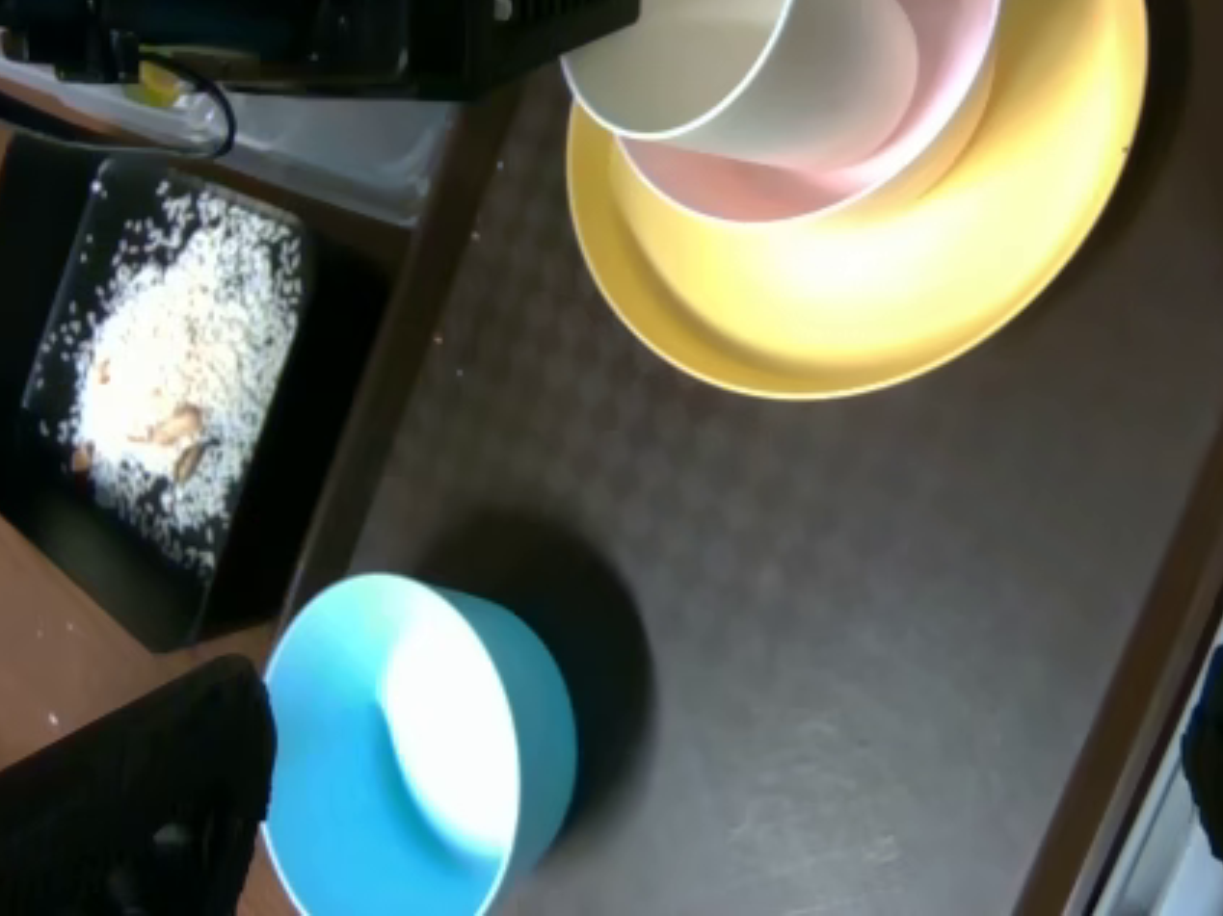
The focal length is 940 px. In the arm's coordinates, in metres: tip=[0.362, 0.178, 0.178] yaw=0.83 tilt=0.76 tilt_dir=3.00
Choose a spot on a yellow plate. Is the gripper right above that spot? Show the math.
Yellow plate: pixel (802, 310)
Spot straight below the gripper: (1037, 627)
Offset right in the picture ≈ -0.066 m
Offset up in the picture ≈ 0.096 m
Picture right, in the arm's axes = (cos(yaw), sin(yaw)) = (cos(0.83), sin(0.83)) = (0.675, 0.738)
Picture up, in the arm's axes = (-sin(yaw), cos(yaw)) = (-0.738, 0.675)
Move = offset right × picture right + offset up × picture up = -0.066 × (0.675, 0.738) + 0.096 × (-0.738, 0.675) = (-0.115, 0.016) m
Target = tip + move = (0.362, 0.178) + (-0.115, 0.016) = (0.247, 0.194) m
Distance to move = √((-0.115)² + 0.016²) = 0.116 m
Lined up (within 0.02 m)? 0.116 ≥ 0.02, so no
